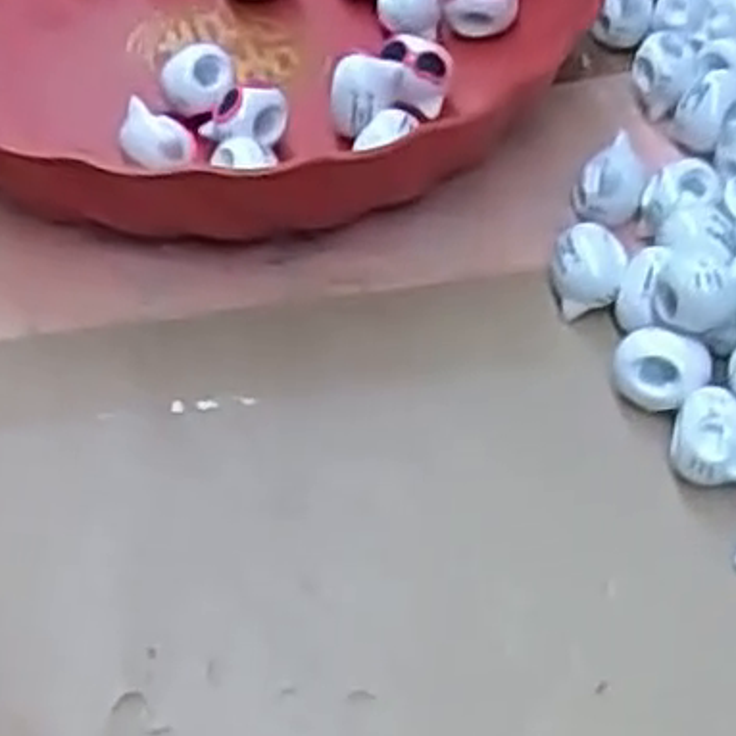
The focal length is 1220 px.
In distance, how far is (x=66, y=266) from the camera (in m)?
0.37

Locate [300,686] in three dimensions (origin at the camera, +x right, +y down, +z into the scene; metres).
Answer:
(-0.016, 0.075, 0.279)

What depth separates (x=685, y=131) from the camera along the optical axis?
1.370 ft

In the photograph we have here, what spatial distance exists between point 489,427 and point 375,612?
0.226 feet

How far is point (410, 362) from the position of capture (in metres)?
0.35

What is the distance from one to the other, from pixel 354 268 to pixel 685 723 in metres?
0.17

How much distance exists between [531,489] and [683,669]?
0.06 metres

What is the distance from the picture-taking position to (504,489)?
0.32m

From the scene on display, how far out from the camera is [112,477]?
0.32 metres

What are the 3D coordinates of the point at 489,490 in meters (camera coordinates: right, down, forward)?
(0.032, 0.033, 0.319)

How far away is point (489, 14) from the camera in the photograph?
44.7 cm

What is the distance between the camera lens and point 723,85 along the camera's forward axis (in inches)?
16.18

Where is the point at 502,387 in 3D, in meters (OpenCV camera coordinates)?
(0.038, 0.006, 0.346)

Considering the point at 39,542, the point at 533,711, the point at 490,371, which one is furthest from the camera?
the point at 490,371

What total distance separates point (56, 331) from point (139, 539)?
80 millimetres

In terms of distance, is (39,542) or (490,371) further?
(490,371)

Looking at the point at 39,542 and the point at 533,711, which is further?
the point at 39,542

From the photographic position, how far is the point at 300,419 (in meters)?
0.34

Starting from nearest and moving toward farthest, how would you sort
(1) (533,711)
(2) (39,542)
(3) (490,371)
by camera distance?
(1) (533,711) → (2) (39,542) → (3) (490,371)

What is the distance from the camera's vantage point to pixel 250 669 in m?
0.28

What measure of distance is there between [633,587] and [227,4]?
282mm

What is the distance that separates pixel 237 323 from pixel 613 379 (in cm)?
10.9

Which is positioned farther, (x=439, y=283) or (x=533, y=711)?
(x=439, y=283)
